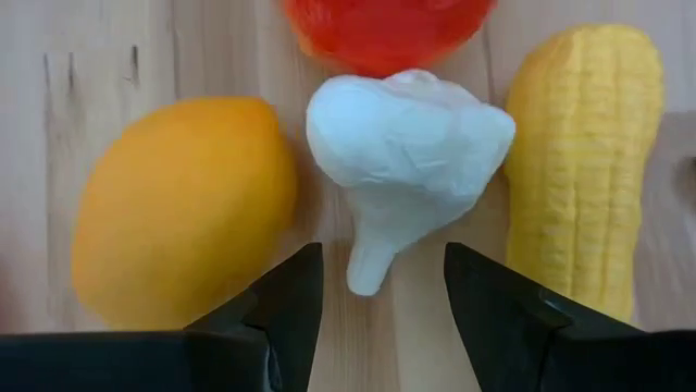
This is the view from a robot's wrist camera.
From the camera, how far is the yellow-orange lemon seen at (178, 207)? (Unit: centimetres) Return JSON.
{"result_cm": 8.5}
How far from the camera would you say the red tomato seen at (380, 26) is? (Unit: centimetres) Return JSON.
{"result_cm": 9.1}
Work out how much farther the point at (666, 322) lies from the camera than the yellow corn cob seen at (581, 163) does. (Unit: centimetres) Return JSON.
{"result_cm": 2.8}
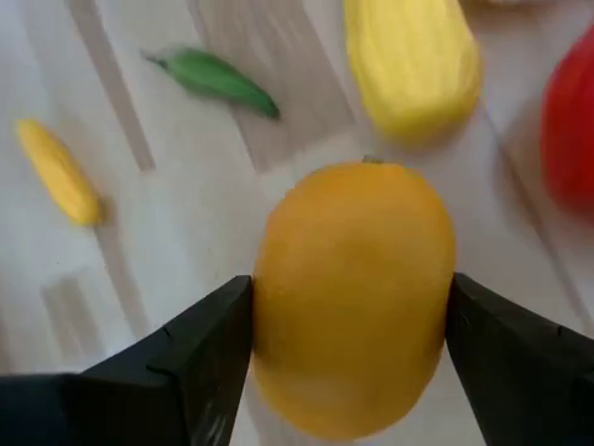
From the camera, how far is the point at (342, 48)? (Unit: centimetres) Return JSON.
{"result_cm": 15.8}
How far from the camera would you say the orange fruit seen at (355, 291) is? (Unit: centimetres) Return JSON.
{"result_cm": 8.9}
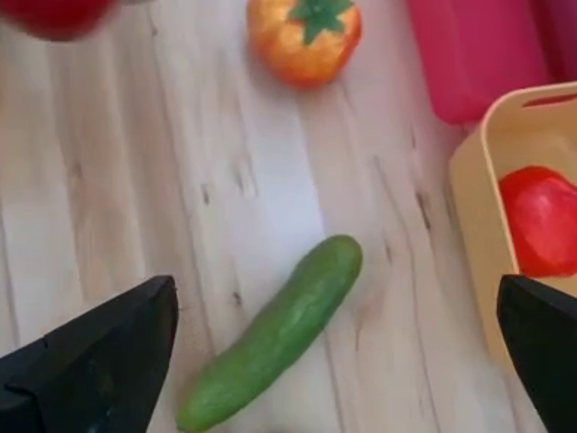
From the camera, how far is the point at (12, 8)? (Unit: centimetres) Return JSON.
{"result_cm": 20.3}
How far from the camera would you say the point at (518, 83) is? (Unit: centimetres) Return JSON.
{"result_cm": 39.6}
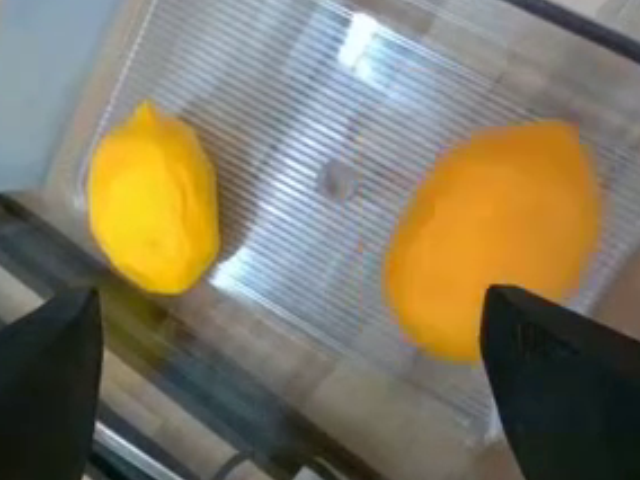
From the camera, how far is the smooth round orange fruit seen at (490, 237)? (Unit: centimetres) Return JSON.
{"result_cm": 22.4}
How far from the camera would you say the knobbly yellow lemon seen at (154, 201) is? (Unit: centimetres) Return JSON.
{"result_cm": 25.2}
